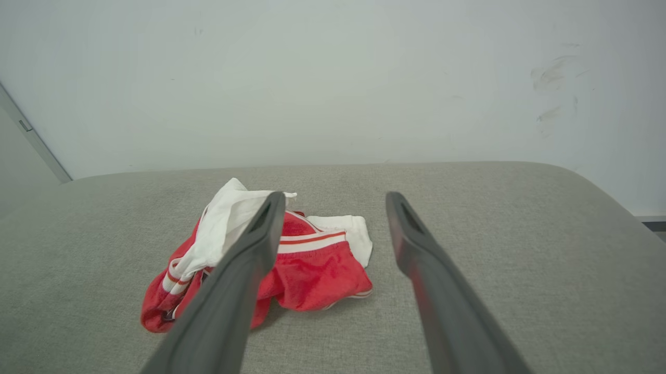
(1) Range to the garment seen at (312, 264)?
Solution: 0.234 m
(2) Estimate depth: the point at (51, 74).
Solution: 0.619 m
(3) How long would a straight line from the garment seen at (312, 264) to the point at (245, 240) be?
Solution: 0.163 m
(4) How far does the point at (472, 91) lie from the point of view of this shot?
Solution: 0.540 m
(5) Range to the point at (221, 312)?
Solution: 0.061 m
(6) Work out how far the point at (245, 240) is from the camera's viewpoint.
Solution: 0.082 m
